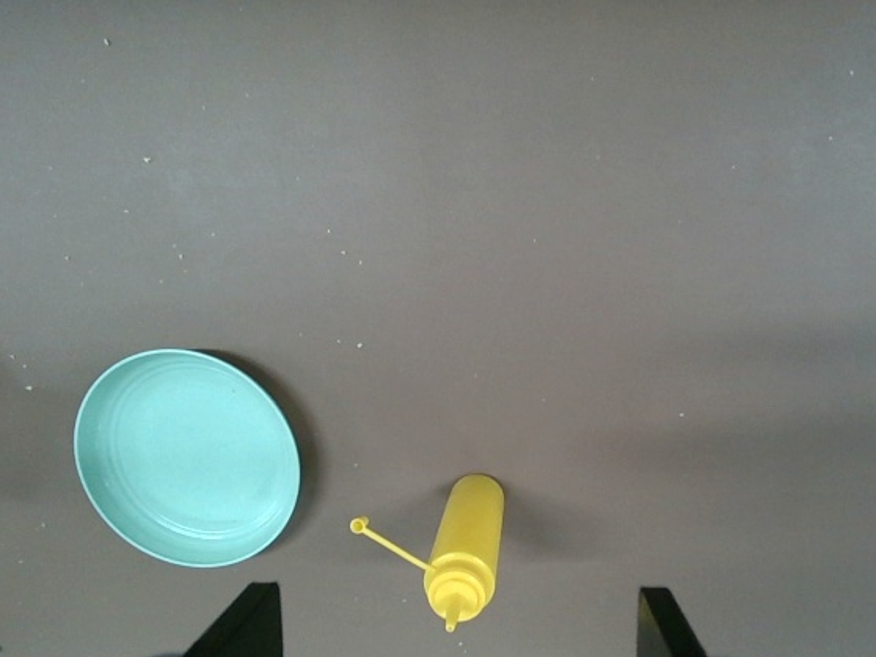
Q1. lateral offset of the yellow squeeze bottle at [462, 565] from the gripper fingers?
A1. left: 0.016 m

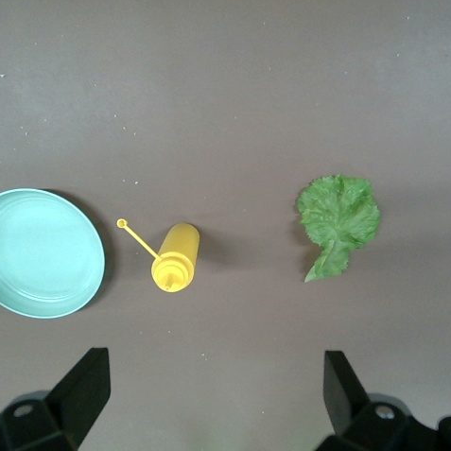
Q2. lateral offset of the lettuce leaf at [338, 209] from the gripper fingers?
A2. right: 0.149 m

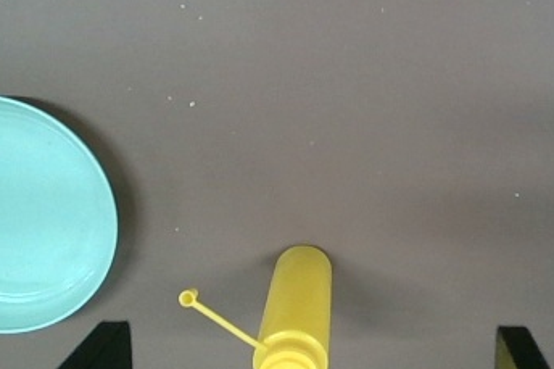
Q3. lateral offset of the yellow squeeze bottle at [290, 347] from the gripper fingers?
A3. left: 0.031 m

